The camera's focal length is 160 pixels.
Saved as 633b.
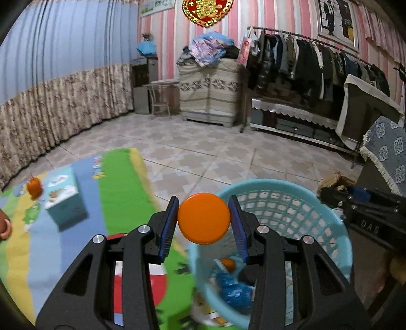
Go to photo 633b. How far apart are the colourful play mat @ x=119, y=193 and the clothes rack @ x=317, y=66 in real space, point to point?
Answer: The distance is about 186 centimetres.
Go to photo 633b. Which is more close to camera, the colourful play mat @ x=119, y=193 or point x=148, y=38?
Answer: The colourful play mat @ x=119, y=193 is nearer.
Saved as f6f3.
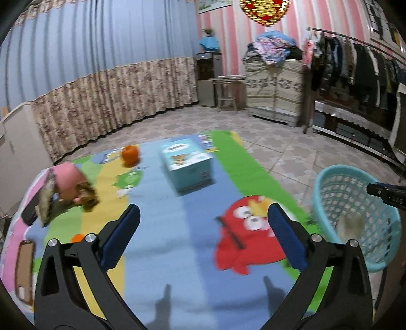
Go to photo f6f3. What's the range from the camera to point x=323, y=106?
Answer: Roughly 133 centimetres.
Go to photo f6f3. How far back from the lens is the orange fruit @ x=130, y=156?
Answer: 33 centimetres.
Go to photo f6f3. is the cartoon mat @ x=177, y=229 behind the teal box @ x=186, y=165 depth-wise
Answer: no
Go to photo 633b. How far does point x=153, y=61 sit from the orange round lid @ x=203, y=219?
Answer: Looks like 278 centimetres.
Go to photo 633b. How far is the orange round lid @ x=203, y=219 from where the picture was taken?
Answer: 10 centimetres.
